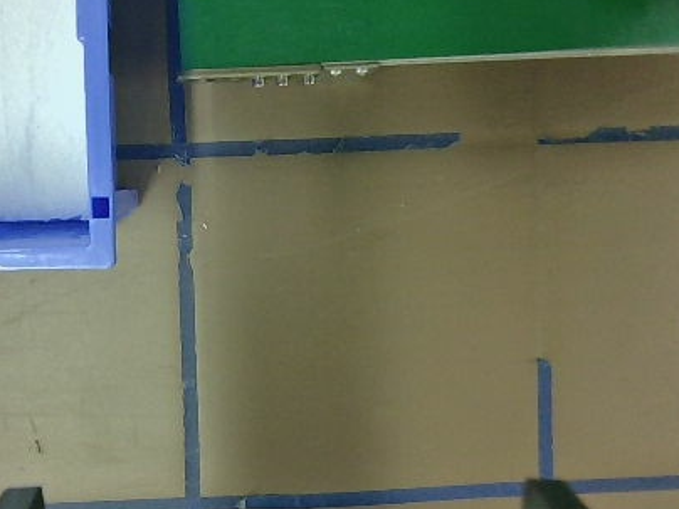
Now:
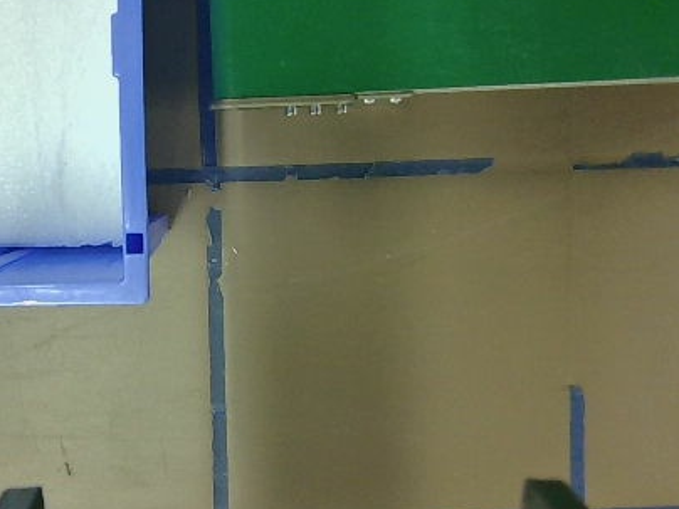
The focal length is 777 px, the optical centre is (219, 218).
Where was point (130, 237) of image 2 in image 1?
[95, 201]
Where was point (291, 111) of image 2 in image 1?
[259, 83]
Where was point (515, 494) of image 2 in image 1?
[486, 470]
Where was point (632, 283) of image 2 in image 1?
[598, 255]
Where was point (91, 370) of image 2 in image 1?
[62, 346]
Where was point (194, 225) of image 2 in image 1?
[164, 201]
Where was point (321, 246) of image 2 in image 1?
[291, 220]
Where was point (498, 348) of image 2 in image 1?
[467, 321]
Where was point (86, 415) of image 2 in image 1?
[57, 392]
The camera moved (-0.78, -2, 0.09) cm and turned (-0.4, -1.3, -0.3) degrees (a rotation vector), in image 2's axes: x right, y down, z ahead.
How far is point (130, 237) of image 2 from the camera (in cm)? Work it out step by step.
Same point in image 1: (95, 201)
Lens distortion: small
Without the rotation = (95, 201) rotated by (0.4, 1.3, 0.3) degrees = (113, 195)
Shift in y = 195 - 237 = -42 px
Pixels from centre = 195 - 218 = -23 px
Depth = (focal length * move down - pixels from centre * move ahead) / shift = (777 * (-2) - (-23) * 0.09) / (-42) = (-1554 - (-2.07)) / (-42) = -1551.93 / (-42) = 37.0 cm
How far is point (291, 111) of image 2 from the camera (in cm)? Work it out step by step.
Same point in image 1: (259, 83)
Lens distortion: small
Without the rotation = (259, 83) rotated by (0.4, 1.3, 0.3) degrees = (277, 77)
Shift in y = 77 - 111 = -34 px
Pixels from centre = 77 - 218 = -141 px
Depth = (focal length * move down - pixels from centre * move ahead) / shift = (777 * (-2) - (-141) * 0.09) / (-34) = (-1554 - (-12.69)) / (-34) = -1541.31 / (-34) = 45.3 cm
